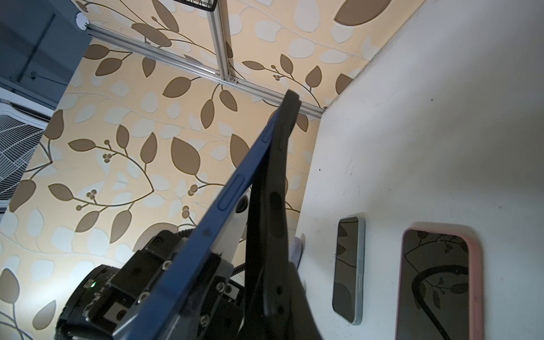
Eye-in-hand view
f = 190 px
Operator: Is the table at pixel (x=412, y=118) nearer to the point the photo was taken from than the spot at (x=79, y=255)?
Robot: yes
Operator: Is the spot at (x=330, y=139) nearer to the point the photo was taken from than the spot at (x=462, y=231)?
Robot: no
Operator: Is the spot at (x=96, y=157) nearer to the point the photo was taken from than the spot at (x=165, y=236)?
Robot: no
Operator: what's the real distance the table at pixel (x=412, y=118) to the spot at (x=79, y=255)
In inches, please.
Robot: 38.7
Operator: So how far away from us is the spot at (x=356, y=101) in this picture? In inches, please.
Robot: 19.4
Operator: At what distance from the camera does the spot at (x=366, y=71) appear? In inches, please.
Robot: 18.9
